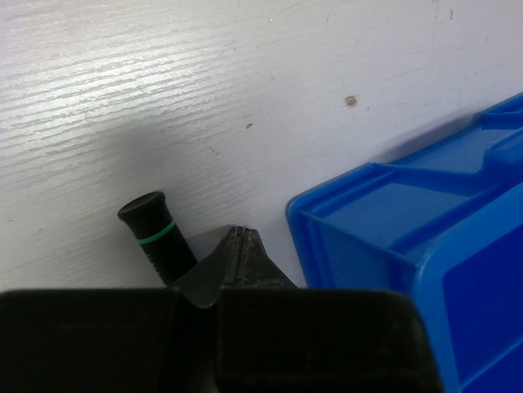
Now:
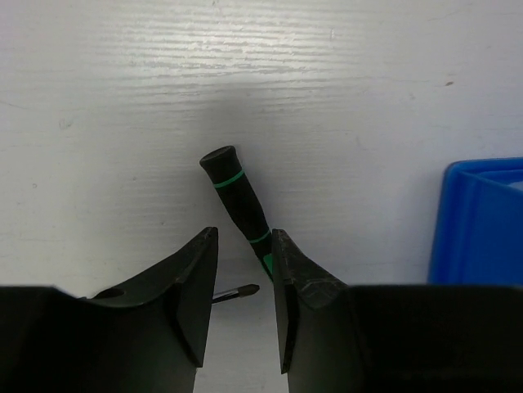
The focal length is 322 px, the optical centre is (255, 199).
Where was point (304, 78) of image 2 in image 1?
[76, 177]
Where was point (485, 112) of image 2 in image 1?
[298, 141]
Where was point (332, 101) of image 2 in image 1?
[123, 190]
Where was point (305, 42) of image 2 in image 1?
[57, 139]
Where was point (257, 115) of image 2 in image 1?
[34, 239]
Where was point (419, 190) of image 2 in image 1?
[268, 240]
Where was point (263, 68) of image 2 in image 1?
[15, 185]
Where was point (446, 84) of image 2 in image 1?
[246, 127]
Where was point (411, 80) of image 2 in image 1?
[206, 136]
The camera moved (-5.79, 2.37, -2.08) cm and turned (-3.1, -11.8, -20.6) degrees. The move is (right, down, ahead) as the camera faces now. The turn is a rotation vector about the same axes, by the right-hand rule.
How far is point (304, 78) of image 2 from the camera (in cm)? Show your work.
Same point in image 1: (76, 177)
Lens distortion: small
With the camera's turn undone = (76, 177) rotated by (3.1, 11.8, 20.6) degrees = (173, 116)
Shift in x = 173 - 304 = -131 px
Pixels from centre = 173 - 255 = -82 px
Depth = (focal length × move right - pixels from centre × move ahead) / shift = (322 × (-5.79) - (-82) × (-2.08)) / (-131) = (-1864.38 - 170.56) / (-131) = -2034.94 / (-131) = 15.5 cm
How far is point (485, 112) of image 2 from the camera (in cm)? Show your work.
Same point in image 1: (298, 141)
Lens distortion: small
With the camera's turn undone = (298, 141) rotated by (3.1, 11.8, 20.6) degrees = (390, 152)
Shift in x = 390 - 485 = -95 px
Pixels from centre = 390 - 255 = 135 px
Depth = (focal length × move right - pixels from centre × move ahead) / shift = (322 × (-5.79) - 135 × (-2.08)) / (-95) = (-1864.38 - (-280.8)) / (-95) = -1583.58 / (-95) = 16.7 cm
